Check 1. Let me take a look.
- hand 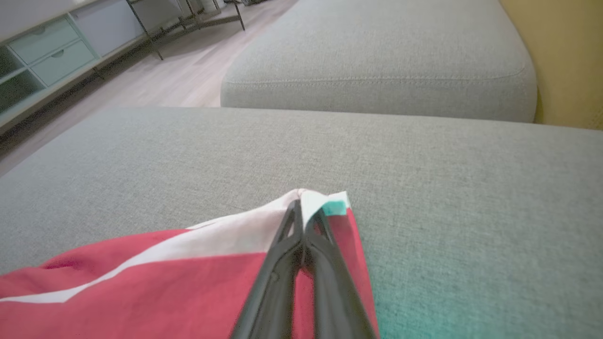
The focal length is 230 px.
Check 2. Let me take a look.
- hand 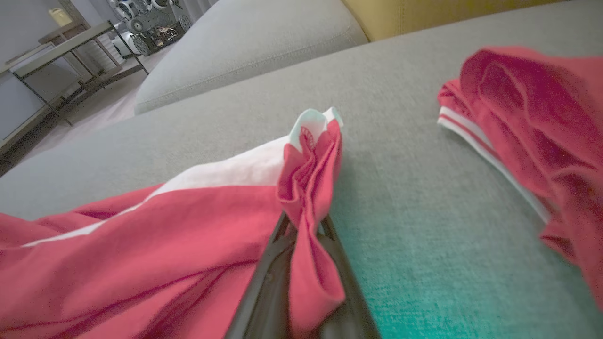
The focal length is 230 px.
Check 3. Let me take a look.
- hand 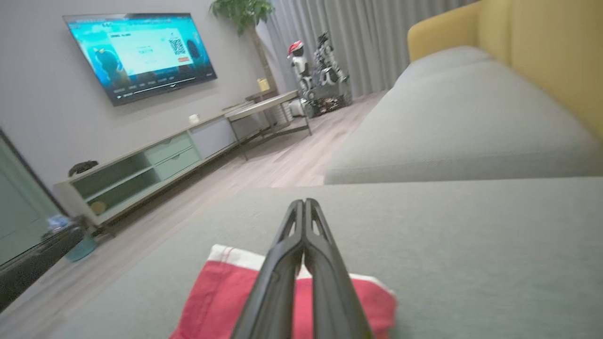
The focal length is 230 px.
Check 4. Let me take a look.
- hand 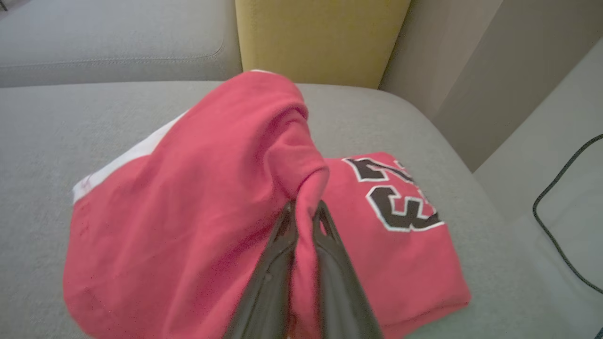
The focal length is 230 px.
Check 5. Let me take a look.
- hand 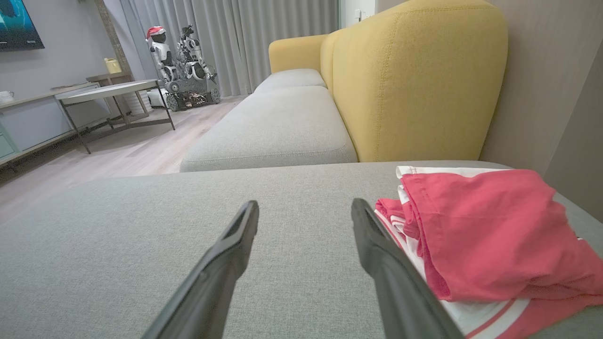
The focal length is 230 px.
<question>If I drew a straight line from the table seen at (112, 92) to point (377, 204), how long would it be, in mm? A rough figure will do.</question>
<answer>Roughly 2323 mm.</answer>
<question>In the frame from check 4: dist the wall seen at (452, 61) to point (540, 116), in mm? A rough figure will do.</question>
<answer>They're about 256 mm apart.</answer>
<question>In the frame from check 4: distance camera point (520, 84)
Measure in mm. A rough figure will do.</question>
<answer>Somewhere near 399 mm.</answer>
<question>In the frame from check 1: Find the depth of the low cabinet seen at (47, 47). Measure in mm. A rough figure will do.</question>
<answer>Somewhere near 1409 mm.</answer>
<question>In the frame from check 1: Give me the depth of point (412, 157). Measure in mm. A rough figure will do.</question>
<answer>Depth: 178 mm.</answer>
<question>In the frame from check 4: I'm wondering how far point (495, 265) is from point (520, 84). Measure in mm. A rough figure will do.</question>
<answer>Looks like 378 mm.</answer>
